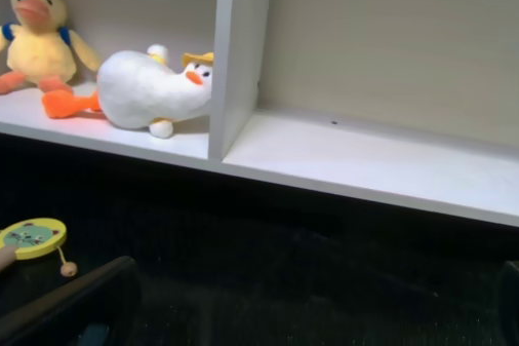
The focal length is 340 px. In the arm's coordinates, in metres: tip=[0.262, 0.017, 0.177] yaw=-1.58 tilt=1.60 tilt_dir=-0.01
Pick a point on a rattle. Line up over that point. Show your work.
Rattle: at (33, 237)
Where the gripper would land: below the image
Gap right in the image ≈ -0.218 m
Gap up in the image ≈ 0.153 m
Image right, in the arm's axes = (cos(yaw), sin(yaw)) = (cos(-1.58), sin(-1.58)) = (-0.009, -1.000)
Image up, in the arm's axes = (-sin(yaw), cos(yaw)) = (1.000, -0.009)
Move = gap right × image right + gap up × image up = -0.218 × (-0.009, -1.000) + 0.153 × (1.000, -0.009) = (0.155, 0.217) m
New position = tip + move = (0.262, 0.017) + (0.155, 0.217) = (0.417, 0.234) m
Distance to move = √(0.155² + 0.217²) = 0.267 m
Lined up before the move (within 0.02 m)? 0.267 ≥ 0.02, so no
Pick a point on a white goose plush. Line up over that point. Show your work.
White goose plush: at (150, 98)
Where the gripper would land: below the image
Gap right in the image ≈ -0.140 m
Gap up in the image ≈ 0.231 m
Image right, in the arm's axes = (cos(yaw), sin(yaw)) = (cos(-1.58), sin(-1.58)) = (-0.009, -1.000)
Image up, in the arm's axes = (-sin(yaw), cos(yaw)) = (1.000, -0.009)
Move = gap right × image right + gap up × image up = -0.140 × (-0.009, -1.000) + 0.231 × (1.000, -0.009) = (0.232, 0.138) m
New position = tip + move = (0.262, 0.017) + (0.232, 0.138) = (0.494, 0.155) m
Distance to move = √(0.232² + 0.138²) = 0.270 m
Lined up before the move (within 0.02 m)? 0.270 ≥ 0.02, so no
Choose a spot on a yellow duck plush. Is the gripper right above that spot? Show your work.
Yellow duck plush: at (42, 42)
Where the gripper would land: below the image
Gap right in the image ≈ -0.297 m
Gap up in the image ≈ 0.319 m
Image right, in the arm's axes = (cos(yaw), sin(yaw)) = (cos(-1.58), sin(-1.58)) = (-0.009, -1.000)
Image up, in the arm's axes = (-sin(yaw), cos(yaw)) = (1.000, -0.009)
Move = gap right × image right + gap up × image up = -0.297 × (-0.009, -1.000) + 0.319 × (1.000, -0.009) = (0.322, 0.294) m
New position = tip + move = (0.262, 0.017) + (0.322, 0.294) = (0.584, 0.311) m
Distance to move = √(0.322² + 0.294²) = 0.436 m
Lined up (within 0.02 m)? 0.436 ≥ 0.02, so no
